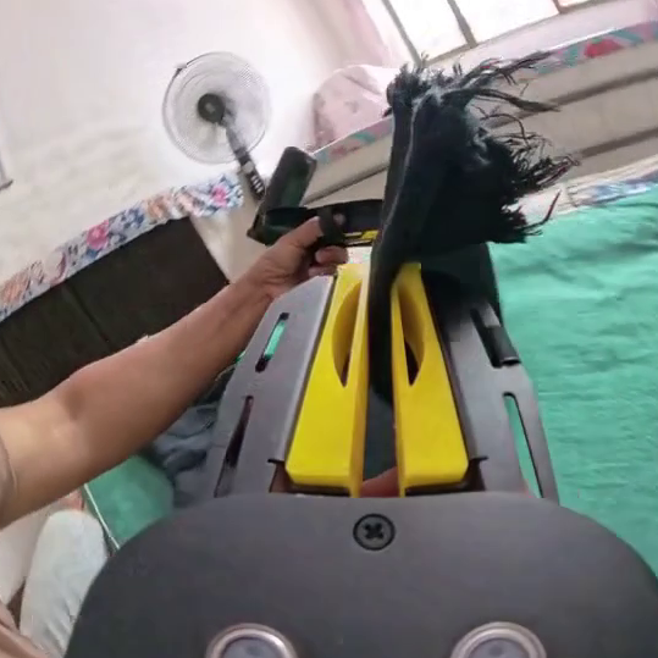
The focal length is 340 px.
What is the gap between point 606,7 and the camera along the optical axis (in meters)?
1.544

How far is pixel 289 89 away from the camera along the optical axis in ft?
8.262

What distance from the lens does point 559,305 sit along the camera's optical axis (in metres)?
0.404

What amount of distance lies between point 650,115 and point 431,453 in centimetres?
173.4

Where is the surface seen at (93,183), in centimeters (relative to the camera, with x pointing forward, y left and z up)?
(142.5, 120.8, 65.4)

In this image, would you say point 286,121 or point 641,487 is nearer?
point 641,487

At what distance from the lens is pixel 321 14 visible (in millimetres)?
2768

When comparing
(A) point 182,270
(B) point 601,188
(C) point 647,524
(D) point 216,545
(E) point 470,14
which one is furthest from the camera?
(E) point 470,14

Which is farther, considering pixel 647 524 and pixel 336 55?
pixel 336 55

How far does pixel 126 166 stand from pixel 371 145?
4.281 feet

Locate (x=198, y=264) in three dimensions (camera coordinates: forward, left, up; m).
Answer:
(1.693, 0.674, 0.310)

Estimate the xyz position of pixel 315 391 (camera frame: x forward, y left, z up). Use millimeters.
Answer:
(80, 3, -14)

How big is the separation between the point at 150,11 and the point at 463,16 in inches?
117.87

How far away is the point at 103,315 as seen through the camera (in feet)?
4.417

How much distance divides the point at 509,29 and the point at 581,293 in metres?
3.762

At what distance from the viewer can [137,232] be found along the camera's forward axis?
1.460 m

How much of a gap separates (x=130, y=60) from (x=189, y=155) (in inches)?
38.30

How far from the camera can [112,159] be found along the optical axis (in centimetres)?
149.2

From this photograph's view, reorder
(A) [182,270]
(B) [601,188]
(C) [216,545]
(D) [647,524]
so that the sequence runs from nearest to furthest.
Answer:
1. (C) [216,545]
2. (D) [647,524]
3. (B) [601,188]
4. (A) [182,270]

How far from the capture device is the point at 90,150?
1.409 m

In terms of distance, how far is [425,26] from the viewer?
2.651m

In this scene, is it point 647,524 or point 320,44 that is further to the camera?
point 320,44

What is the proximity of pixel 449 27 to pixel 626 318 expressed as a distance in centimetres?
393.5
